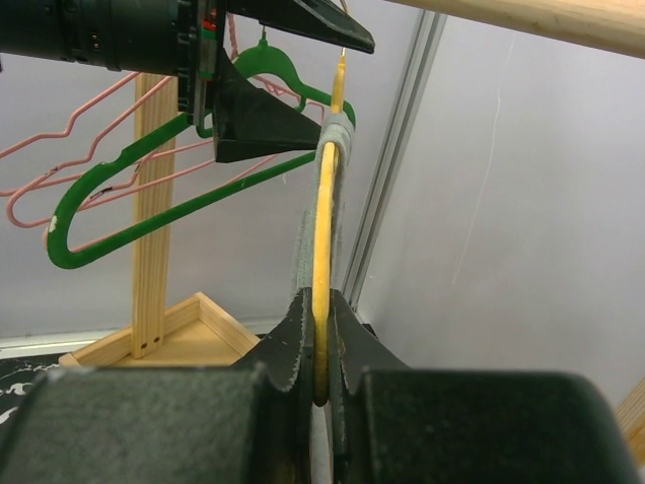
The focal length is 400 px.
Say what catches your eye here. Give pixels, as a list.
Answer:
- yellow hanger [321, 222]

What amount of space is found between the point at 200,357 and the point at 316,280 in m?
0.591

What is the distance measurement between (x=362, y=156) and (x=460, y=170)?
0.641ft

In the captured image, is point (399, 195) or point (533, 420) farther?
point (399, 195)

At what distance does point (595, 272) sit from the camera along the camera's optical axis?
0.374 metres

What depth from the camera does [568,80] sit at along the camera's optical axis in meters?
0.397

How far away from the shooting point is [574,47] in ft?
1.284

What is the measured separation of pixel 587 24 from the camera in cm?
20.0

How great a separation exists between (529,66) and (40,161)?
2.060 ft

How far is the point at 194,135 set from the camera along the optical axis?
0.570m

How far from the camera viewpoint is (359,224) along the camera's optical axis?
2.516ft

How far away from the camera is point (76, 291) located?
2.168 ft

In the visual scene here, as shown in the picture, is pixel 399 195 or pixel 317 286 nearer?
pixel 317 286

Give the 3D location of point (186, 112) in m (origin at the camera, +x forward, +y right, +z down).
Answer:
(0.235, -0.081, -0.077)

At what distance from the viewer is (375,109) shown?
0.648m

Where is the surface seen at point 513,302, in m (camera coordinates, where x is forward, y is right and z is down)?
(0.465, 0.226, 0.072)

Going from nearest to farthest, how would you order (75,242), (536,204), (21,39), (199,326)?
(21,39) → (536,204) → (75,242) → (199,326)

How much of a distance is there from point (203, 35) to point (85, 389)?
0.208 metres
